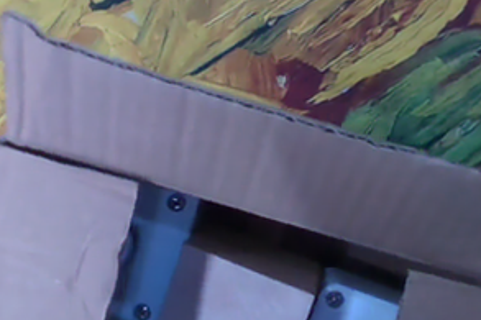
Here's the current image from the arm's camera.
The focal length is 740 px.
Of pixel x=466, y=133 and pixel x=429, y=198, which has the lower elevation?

pixel x=466, y=133

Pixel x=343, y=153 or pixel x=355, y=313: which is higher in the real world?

pixel x=343, y=153

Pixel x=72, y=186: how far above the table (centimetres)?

14.1 centimeters

